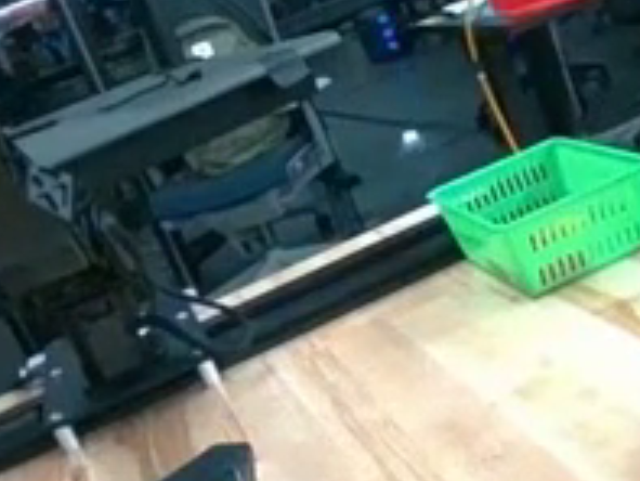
[request] How far from the camera would you say pixel x=281, y=225 is? Report lengths in mm. Reply in plain English.
[reply] I'd say 3508mm.
[request] I want to know how far pixel x=479, y=118 is from the camera. Report lengths in mm. Reply in plain English.
[reply] I'd estimate 3593mm.
[request] Depth difference? pixel x=446, y=274 vs. pixel x=436, y=453. Report lengths in mm. Reply in plain English.
[reply] Pixel x=446, y=274 sits 245mm further back.
[request] Who's farther from the camera here, pixel x=615, y=346 or pixel x=456, y=313? Reply in plain English.
[reply] The farther one is pixel x=456, y=313.
[request] how far away is pixel x=82, y=235 from the camera in this shot
Report lengths in mm. Reply in plain English.
[reply] It's roughly 717mm from the lens.
[request] Any idea how far pixel x=456, y=313 is from pixel x=82, y=235? Report lengths in mm. Reply in plain English.
[reply] Just about 255mm.
